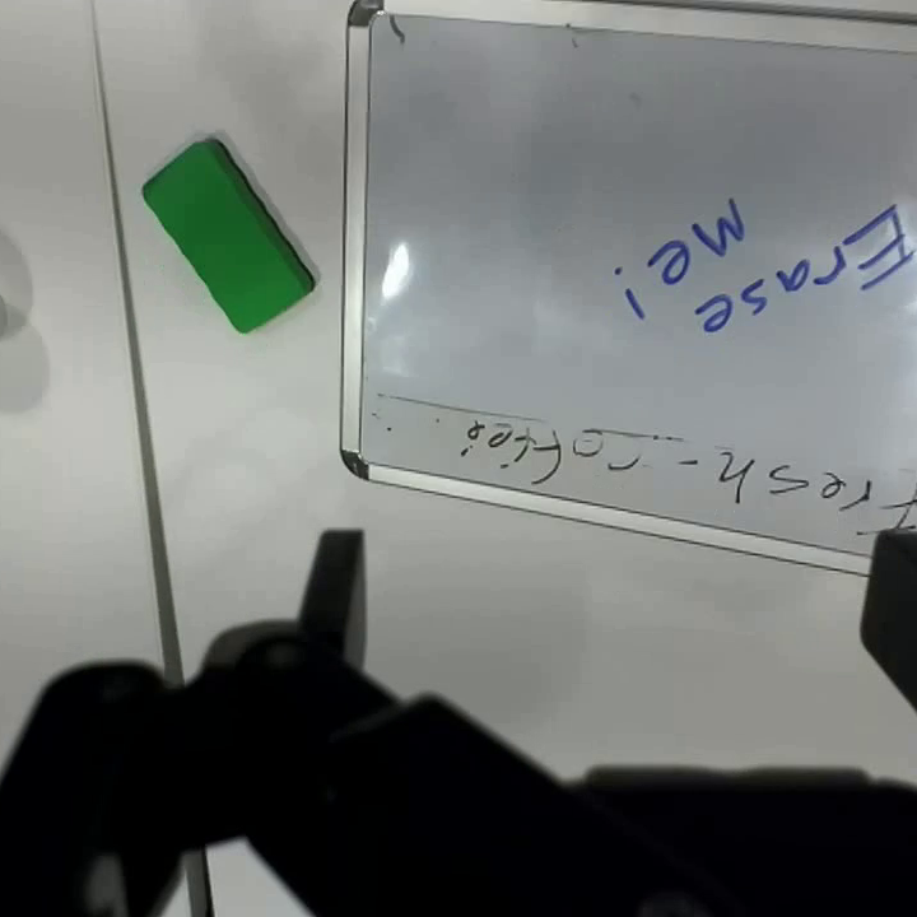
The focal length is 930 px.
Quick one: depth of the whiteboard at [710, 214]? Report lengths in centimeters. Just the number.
48.2
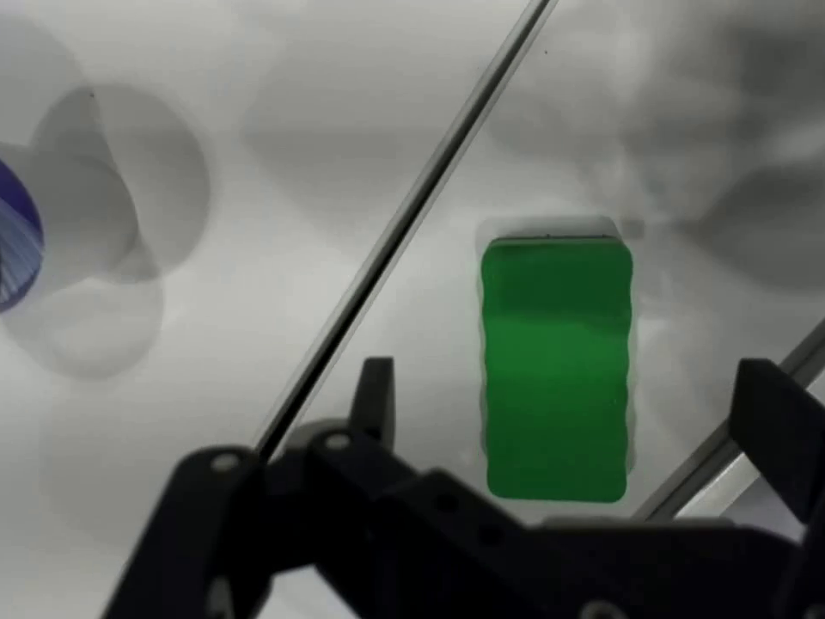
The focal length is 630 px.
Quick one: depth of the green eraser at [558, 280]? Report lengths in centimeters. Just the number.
24.1
